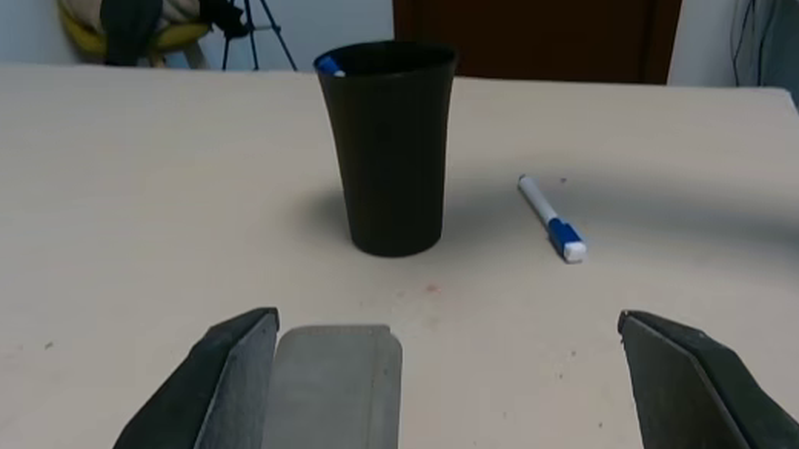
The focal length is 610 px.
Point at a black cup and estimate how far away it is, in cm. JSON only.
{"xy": [386, 88], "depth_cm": 30.6}
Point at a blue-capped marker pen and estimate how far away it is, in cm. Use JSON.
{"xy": [567, 242], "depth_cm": 35.7}
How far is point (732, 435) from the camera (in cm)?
8.0
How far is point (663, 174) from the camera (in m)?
0.444
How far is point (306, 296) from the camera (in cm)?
34.7
